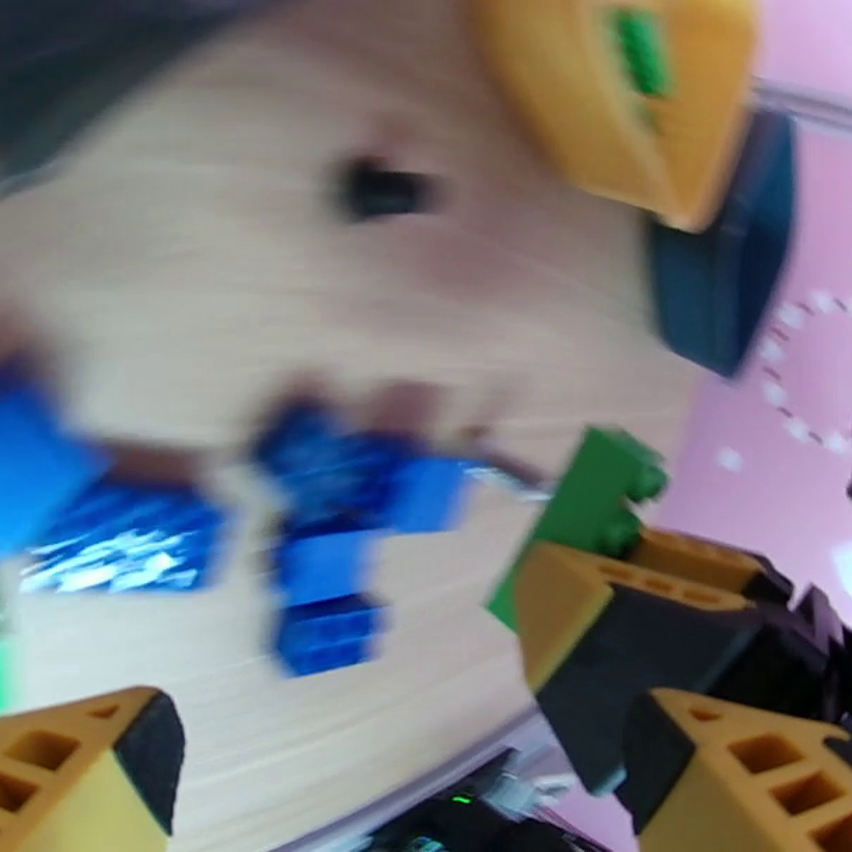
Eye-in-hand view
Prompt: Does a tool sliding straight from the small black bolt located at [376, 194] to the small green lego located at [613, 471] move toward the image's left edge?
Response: no

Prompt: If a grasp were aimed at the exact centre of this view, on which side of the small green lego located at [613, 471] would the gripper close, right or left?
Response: left

